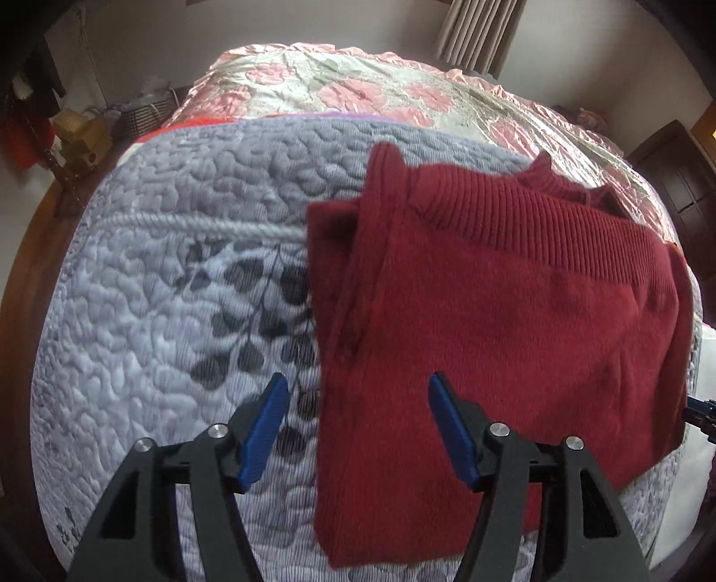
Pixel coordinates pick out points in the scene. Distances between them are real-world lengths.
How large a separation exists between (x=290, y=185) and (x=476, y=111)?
0.805 metres

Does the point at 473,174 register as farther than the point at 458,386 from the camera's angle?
Yes

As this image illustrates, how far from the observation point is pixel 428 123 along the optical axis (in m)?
0.589

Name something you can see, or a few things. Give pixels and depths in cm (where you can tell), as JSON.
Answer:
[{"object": "dark red knitted sweater", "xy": [483, 313], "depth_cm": 17.1}, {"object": "grey quilted bedspread", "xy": [179, 291], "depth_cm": 16.7}, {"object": "pink floral quilt", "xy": [381, 99], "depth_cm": 60.0}, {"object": "curtain", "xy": [479, 31]}]

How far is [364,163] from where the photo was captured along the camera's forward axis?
0.212m

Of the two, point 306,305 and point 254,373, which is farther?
point 306,305

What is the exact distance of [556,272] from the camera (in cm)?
17.5

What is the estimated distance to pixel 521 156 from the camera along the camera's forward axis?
22.5 centimetres

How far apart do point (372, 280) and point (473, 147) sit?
0.186 m

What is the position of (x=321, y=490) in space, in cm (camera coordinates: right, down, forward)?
(-2.1, 10.5, 12.9)

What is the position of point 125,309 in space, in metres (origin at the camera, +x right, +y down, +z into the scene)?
(-0.183, 0.003, 0.158)

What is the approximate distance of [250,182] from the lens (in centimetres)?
19.4

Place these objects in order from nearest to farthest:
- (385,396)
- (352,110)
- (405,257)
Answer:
(385,396) → (405,257) → (352,110)

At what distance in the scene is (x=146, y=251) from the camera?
6.59 inches

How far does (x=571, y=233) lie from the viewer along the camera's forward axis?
17.5 cm

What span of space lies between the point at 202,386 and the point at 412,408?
12.9 cm

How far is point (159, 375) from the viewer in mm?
142

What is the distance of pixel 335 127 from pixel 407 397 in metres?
0.239
